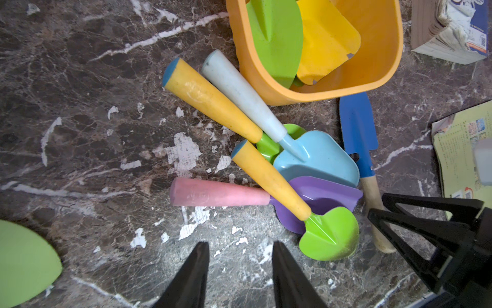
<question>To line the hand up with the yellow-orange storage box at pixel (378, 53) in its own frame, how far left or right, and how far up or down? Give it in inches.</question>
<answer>Right 5.7 inches / up 3.7 inches.</answer>
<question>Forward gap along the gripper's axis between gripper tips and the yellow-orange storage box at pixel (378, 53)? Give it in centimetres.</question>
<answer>14.4 centimetres.</answer>
